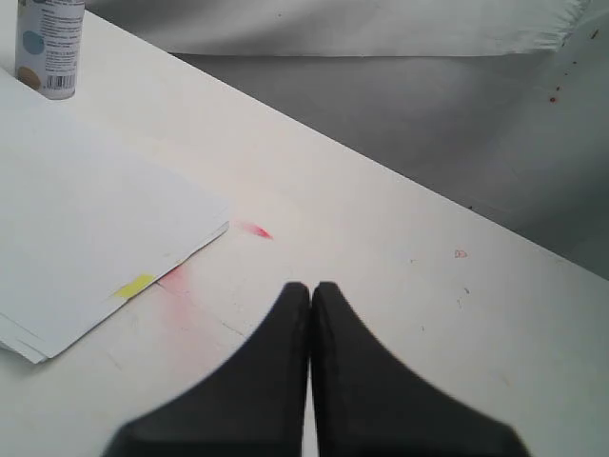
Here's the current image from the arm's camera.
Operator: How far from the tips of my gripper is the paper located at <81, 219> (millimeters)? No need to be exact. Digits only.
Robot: 311
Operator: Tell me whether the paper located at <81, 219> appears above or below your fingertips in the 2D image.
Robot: above
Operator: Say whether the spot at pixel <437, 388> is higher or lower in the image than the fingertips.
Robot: lower
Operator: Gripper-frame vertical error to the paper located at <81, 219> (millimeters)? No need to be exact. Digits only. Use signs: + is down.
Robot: 65
